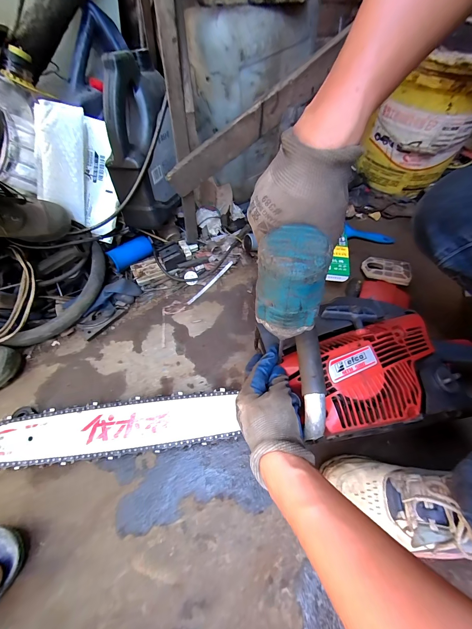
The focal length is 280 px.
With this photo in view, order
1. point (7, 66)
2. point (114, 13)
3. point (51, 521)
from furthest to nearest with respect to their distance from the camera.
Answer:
1. point (114, 13)
2. point (7, 66)
3. point (51, 521)

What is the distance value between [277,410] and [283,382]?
0.047 meters

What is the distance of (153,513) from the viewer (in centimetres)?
39.9

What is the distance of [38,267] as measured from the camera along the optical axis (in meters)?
0.536

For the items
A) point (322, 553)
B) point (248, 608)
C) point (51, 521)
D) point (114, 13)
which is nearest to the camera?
point (322, 553)

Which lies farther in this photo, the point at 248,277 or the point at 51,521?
the point at 248,277

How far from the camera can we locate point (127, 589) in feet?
1.165

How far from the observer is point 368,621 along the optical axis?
16.4cm

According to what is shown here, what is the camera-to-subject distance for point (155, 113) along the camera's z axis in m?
0.494

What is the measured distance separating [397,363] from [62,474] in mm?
507

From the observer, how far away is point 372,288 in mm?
590

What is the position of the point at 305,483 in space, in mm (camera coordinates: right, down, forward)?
(59, 143, 234)

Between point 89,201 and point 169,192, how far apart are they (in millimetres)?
170

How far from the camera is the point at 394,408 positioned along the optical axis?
319 millimetres

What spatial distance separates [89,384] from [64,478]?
148 millimetres

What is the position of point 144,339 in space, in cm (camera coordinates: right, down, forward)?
(-18.4, 5.0, 55.4)

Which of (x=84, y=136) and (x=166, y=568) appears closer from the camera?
(x=166, y=568)

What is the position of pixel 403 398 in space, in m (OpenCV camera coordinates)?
(0.194, 0.098, 0.319)

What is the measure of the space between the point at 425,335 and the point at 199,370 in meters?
0.369

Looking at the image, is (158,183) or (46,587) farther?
(158,183)

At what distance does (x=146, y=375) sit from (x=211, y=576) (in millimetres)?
308

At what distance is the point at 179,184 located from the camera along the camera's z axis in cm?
51.2

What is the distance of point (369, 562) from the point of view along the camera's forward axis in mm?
181
